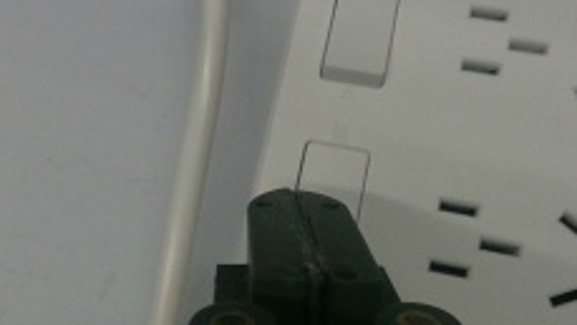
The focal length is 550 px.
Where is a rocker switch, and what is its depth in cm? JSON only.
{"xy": [333, 170], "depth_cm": 11.7}
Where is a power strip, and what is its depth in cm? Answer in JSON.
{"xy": [520, 129], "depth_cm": 11.4}
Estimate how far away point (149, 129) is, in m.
0.15
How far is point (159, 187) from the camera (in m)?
0.15
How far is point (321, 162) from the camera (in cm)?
11.8
